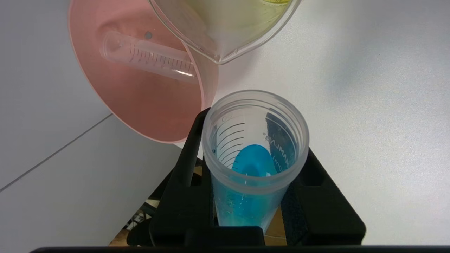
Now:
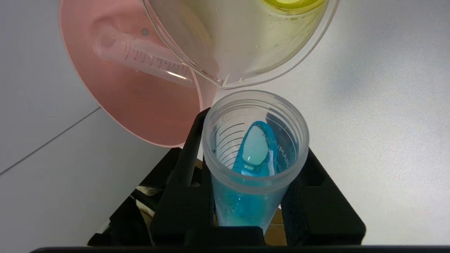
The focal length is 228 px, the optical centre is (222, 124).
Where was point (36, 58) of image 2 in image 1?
[48, 63]
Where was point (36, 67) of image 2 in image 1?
[48, 72]
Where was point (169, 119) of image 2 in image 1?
[172, 119]
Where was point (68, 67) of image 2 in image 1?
[78, 72]
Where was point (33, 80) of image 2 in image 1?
[45, 84]
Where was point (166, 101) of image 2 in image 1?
[169, 102]
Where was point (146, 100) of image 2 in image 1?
[150, 101]
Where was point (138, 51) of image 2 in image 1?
[142, 52]
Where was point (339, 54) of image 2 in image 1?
[335, 49]
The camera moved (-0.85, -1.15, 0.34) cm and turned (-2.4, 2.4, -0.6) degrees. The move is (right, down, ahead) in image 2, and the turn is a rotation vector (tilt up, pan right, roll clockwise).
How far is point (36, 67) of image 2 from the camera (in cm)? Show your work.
Match in image 1: (48, 72)
Lens distortion: small
Corrected for the turn = (48, 72) rotated by (2.4, -2.4, 0.6) degrees = (31, 58)
Shift in y = 58 - 67 = -9 px, too small to triangulate
Depth ≈ 25.6 cm
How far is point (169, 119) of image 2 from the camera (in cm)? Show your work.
Match in image 1: (172, 119)
Lens distortion: small
Corrected for the turn = (172, 119) rotated by (2.4, -2.4, 0.6) degrees = (162, 109)
Shift in y = 109 - 119 = -10 px
Pixels from centre = 109 - 124 = -15 px
Depth = (focal length × move down - pixels from centre × move ahead) / shift = (228 × (-1.15) - (-15) × 0.34) / (-10) = (-262.2 - (-5.1)) / (-10) = -257.1 / (-10) = 25.7 cm
